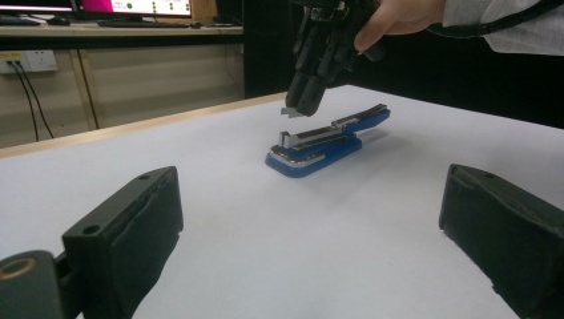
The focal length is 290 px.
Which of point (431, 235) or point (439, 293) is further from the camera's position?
point (431, 235)

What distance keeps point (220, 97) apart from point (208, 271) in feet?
5.233

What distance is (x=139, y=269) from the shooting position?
69 millimetres

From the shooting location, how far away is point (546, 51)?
11.44 inches

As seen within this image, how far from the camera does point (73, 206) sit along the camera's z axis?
0.810 ft

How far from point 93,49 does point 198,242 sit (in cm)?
135.7

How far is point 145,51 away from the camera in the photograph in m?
1.354

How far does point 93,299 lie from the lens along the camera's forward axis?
6.0 centimetres

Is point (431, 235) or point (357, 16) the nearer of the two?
point (431, 235)

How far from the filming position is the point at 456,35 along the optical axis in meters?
0.317

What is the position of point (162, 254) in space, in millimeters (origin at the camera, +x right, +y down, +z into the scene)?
(-33, 27, 80)

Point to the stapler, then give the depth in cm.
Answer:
(319, 145), 34.1 cm

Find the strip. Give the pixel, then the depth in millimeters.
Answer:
[290,112], 316 millimeters

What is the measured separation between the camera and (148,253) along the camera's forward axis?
73 millimetres

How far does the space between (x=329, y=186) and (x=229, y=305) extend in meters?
0.159

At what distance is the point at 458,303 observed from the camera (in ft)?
0.581

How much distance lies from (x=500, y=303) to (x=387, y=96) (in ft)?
1.763

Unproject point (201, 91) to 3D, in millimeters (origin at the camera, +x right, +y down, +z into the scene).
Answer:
(-442, -380, 1606)

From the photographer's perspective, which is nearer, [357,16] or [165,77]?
[357,16]
